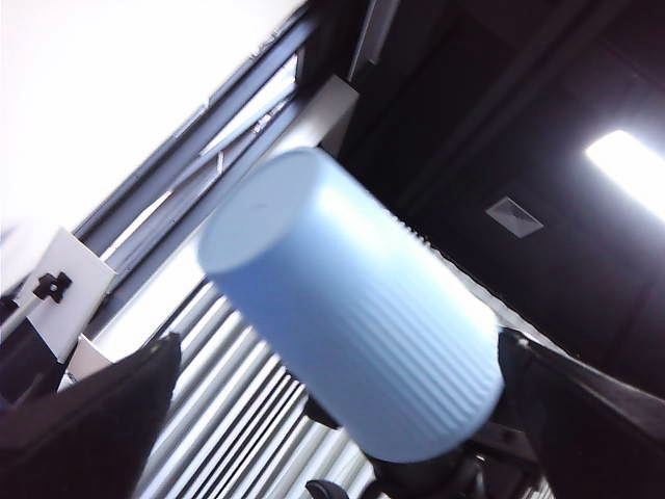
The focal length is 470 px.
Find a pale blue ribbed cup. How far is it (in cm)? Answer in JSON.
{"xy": [353, 301], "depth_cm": 19.8}
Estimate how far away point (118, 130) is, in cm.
137.0
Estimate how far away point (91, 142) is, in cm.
130.0
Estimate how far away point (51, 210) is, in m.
1.341
